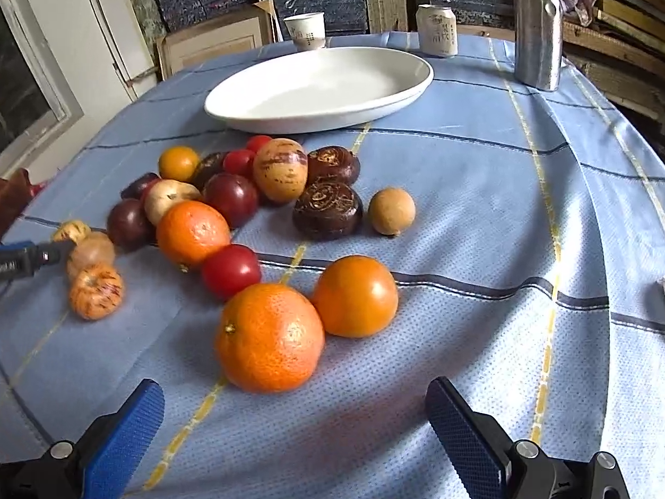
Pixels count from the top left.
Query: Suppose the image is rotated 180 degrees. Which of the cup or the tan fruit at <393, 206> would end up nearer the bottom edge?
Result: the cup
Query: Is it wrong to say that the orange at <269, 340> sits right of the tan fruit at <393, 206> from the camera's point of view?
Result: yes
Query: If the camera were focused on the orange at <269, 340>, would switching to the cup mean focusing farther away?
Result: yes
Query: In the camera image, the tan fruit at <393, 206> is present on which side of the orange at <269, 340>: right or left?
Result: right
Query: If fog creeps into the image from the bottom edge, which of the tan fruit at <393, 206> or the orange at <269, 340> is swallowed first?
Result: the orange
